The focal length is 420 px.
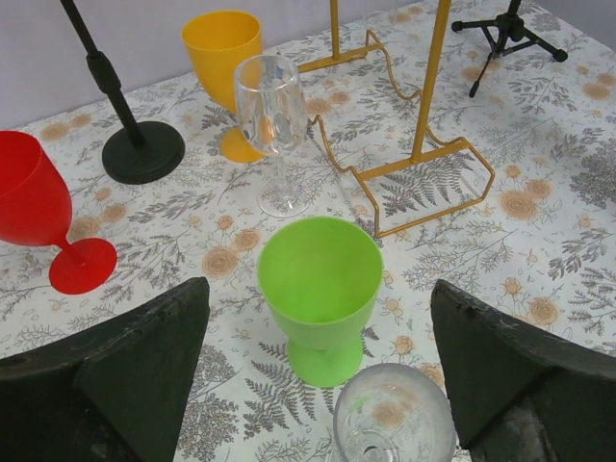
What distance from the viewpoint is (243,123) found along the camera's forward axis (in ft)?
1.306

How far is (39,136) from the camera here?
0.614m

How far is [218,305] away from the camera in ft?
1.457

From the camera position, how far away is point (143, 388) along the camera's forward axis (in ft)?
0.322

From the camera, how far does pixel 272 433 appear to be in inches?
14.51

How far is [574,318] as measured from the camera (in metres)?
0.413

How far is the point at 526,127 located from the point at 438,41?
0.957ft

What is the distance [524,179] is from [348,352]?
0.326 meters

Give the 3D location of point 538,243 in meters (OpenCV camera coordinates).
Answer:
(0.267, 0.015, 0.466)

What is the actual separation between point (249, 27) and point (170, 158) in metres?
0.198

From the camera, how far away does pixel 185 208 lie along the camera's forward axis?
52.3 centimetres

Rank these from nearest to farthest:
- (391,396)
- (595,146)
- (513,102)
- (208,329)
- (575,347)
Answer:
(575,347)
(391,396)
(208,329)
(595,146)
(513,102)

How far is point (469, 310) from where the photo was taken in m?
0.109

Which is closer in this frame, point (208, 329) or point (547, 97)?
point (208, 329)

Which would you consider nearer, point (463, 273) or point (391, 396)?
point (391, 396)

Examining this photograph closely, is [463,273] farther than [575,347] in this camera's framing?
Yes

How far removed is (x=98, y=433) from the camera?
0.079 meters

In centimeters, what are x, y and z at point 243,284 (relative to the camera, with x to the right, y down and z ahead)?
(-7.1, 5.9, 45.7)

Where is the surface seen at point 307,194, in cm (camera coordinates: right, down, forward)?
(0.0, -4.6, 52.6)

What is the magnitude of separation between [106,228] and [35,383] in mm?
494

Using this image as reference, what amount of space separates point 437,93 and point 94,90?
1.728ft

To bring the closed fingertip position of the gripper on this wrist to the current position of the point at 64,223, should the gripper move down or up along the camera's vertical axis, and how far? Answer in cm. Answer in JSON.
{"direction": "up", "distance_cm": 2.7}

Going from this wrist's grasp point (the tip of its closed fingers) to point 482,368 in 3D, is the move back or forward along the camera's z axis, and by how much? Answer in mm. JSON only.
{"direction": "back", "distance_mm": 50}

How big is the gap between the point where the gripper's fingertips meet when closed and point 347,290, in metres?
0.188

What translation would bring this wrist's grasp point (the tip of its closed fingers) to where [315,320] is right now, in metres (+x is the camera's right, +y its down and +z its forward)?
(0.003, 0.057, 0.210)

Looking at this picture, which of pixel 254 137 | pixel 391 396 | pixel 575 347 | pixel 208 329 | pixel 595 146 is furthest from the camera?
pixel 595 146

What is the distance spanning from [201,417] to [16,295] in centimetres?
25.9
